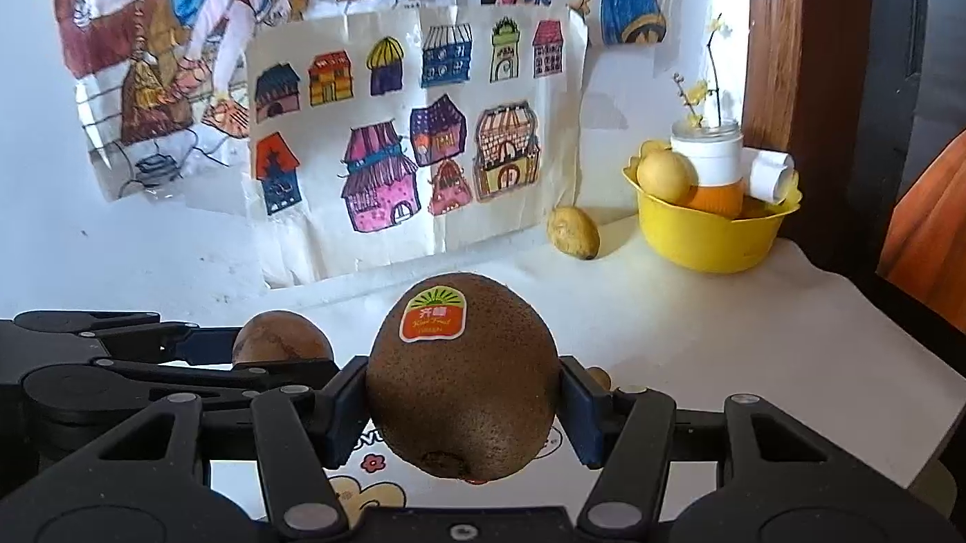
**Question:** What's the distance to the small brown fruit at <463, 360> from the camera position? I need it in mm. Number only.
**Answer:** 113

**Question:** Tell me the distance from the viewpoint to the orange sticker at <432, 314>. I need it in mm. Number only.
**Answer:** 124

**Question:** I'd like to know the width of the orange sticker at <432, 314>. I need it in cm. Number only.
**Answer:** 1.6

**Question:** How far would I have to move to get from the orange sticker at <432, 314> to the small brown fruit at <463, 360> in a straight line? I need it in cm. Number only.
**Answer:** 1.6

